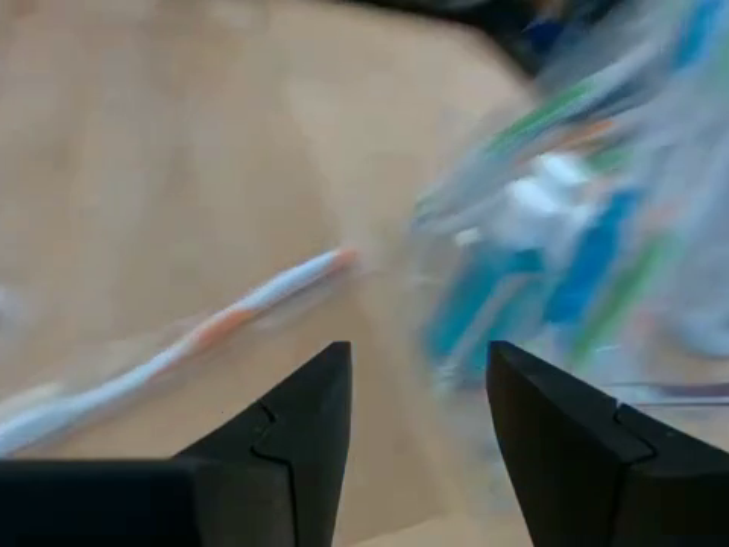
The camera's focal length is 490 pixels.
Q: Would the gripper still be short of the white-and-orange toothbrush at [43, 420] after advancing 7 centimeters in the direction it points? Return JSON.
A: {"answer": false}
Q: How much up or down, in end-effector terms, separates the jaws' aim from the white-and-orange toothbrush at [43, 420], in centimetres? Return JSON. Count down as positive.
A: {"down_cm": 4.8}
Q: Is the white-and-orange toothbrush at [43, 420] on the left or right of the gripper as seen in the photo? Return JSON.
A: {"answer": "left"}
